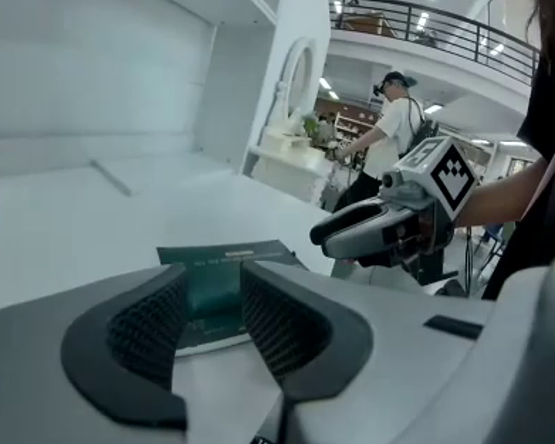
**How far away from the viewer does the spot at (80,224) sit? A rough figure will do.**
It's about 0.25 meters away.

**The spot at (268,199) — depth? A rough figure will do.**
Looks like 0.61 meters.

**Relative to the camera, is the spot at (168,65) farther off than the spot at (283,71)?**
no

